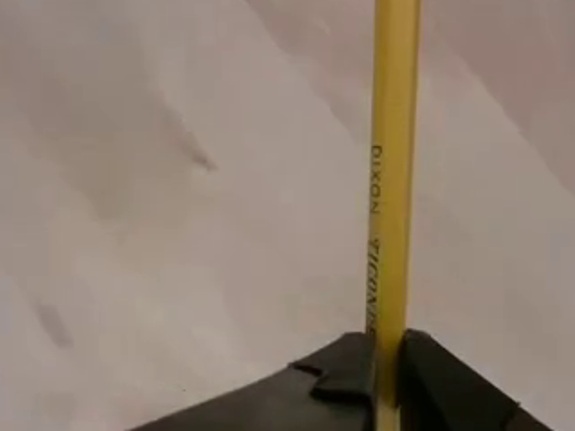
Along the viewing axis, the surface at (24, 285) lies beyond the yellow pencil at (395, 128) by 14.7 centimetres.
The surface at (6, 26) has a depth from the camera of 24.3 centimetres.
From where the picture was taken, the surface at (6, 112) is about 24.1 centimetres away.
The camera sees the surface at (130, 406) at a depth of 22.4 centimetres.
